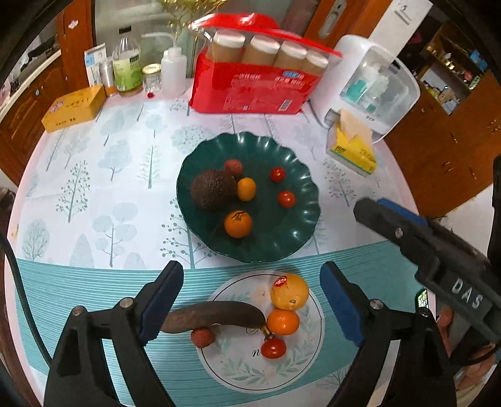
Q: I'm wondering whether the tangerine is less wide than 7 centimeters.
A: Yes.
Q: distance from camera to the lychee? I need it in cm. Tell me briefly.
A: Depth: 30.3 centimeters.
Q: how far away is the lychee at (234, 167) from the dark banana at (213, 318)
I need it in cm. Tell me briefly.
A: Best guess: 22.3 centimeters.
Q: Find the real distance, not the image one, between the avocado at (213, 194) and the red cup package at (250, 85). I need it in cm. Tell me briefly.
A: About 24.5 centimeters, straight-line.
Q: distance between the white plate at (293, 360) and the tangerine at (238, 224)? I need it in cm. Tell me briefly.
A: 23.3 centimeters or so.
